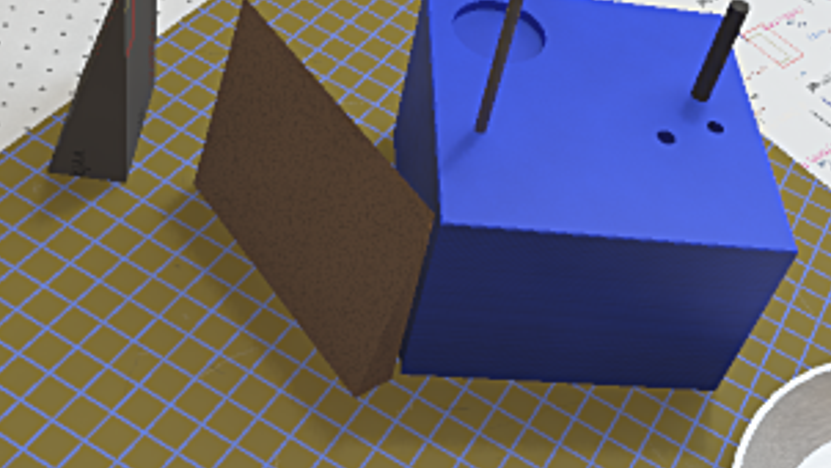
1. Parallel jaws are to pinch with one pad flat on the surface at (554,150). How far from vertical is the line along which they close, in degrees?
0 deg
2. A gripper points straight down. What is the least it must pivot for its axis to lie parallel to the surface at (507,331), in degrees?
0 deg
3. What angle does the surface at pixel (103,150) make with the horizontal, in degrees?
90 deg
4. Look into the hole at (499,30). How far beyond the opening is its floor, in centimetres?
0.4 centimetres
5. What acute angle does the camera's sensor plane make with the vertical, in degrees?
48 deg
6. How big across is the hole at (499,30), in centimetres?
3.3 centimetres
